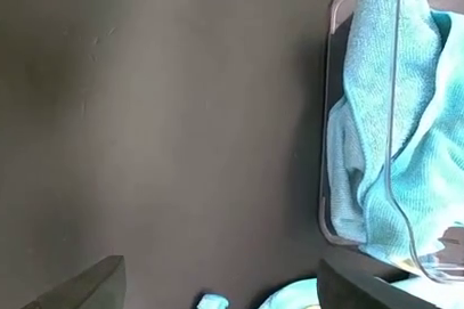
[request] How much left-right adjustment before the fingers are lined up with the turquoise basket at x=417, y=136?
[reply] 6.2 inches to the right
[request] What's the depth of the turquoise basket at x=417, y=136 in this frame?
[reply] 10.6 inches
